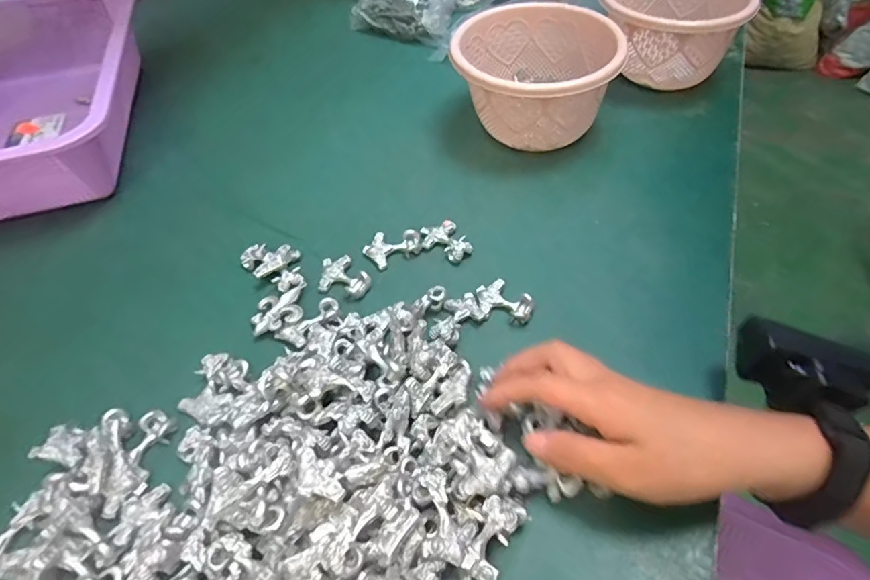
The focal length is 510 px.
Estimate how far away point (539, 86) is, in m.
0.420
